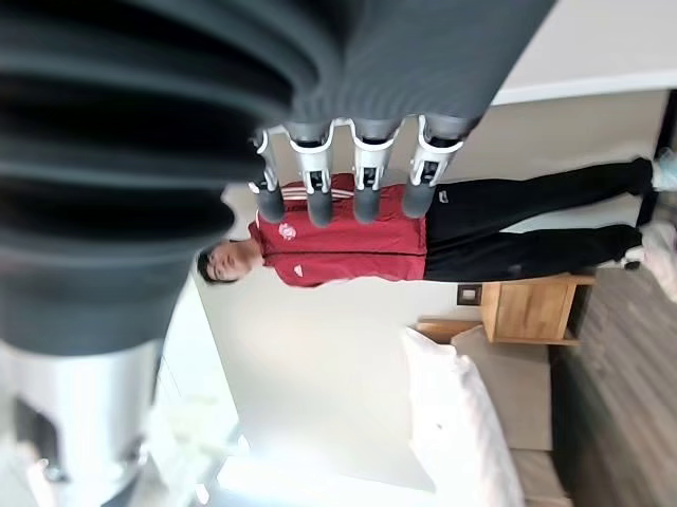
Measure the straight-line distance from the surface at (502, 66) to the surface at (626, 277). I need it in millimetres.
Approx. 1343 millimetres

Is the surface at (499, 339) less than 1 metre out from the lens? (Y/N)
N

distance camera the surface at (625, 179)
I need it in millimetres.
Approx. 1019 millimetres

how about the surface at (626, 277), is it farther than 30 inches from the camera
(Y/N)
Y

